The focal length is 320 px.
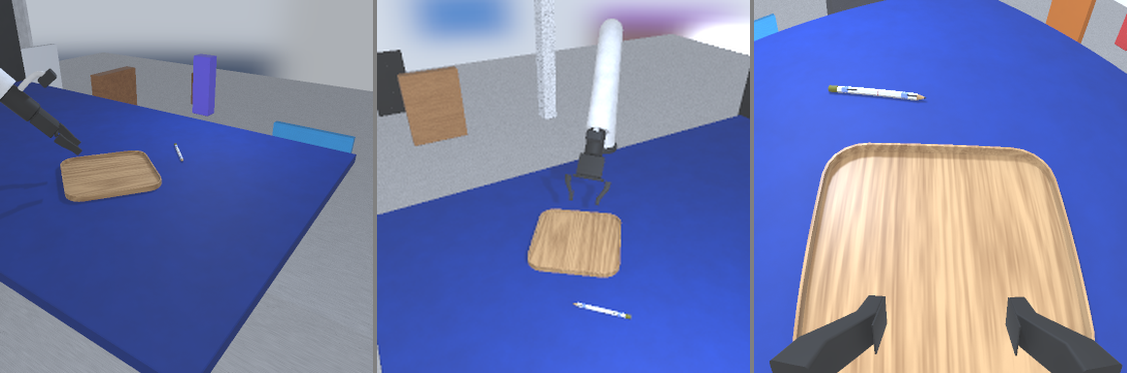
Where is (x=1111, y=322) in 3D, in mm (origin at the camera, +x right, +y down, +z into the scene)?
(152, 122, 237)

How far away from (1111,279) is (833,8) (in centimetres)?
201.5

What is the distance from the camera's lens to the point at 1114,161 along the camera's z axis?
0.361m

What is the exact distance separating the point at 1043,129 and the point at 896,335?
0.971 feet

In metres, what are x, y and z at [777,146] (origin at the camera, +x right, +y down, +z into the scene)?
(-0.188, -0.046, 0.330)

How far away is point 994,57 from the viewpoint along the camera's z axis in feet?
1.581

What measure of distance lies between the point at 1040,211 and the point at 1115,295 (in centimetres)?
11.2

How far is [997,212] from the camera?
0.297m

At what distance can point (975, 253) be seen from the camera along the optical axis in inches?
10.61

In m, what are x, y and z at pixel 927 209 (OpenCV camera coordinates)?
(-0.012, 0.022, 0.293)

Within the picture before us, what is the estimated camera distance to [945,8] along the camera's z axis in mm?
600

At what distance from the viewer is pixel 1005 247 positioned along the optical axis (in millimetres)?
275

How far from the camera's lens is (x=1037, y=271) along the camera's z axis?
0.860 feet

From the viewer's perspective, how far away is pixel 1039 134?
375 mm

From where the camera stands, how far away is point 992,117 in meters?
0.386
